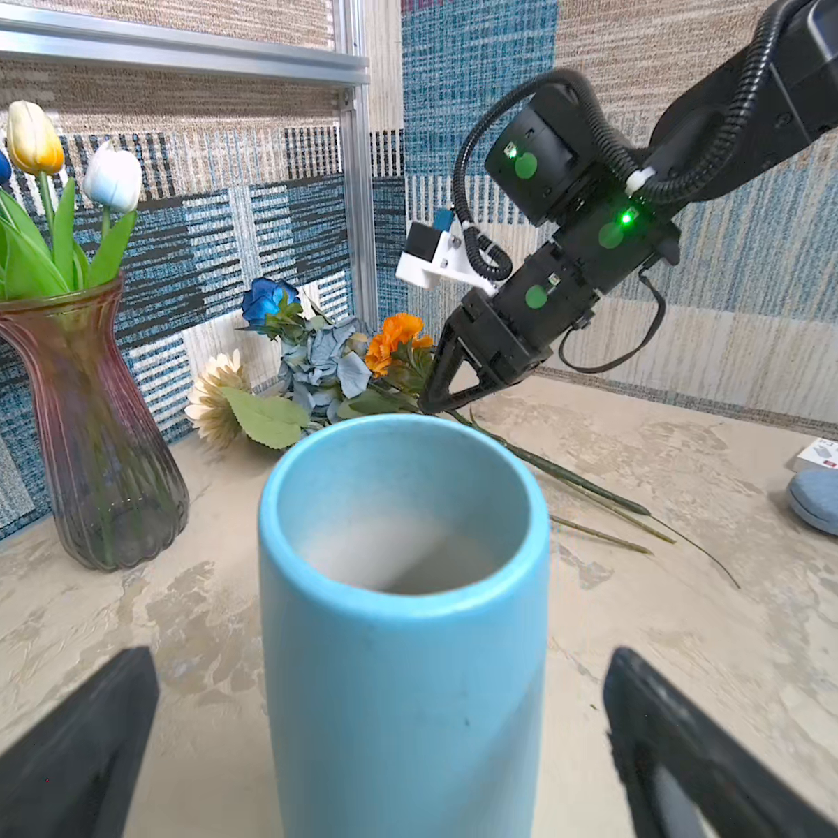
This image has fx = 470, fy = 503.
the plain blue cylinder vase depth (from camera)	157 mm.
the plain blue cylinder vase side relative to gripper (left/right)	Right.
